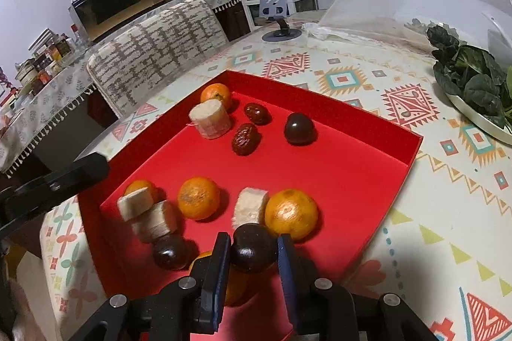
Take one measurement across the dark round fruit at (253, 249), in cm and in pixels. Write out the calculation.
Actual size ≈ 2.7 cm
Endpoints: (252, 273), (256, 223)
Size in pixels = √((256 − 252)² + (273 − 223)²) = 50 px
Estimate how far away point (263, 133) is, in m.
0.220
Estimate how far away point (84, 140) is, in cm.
129.1
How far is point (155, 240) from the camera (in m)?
0.160
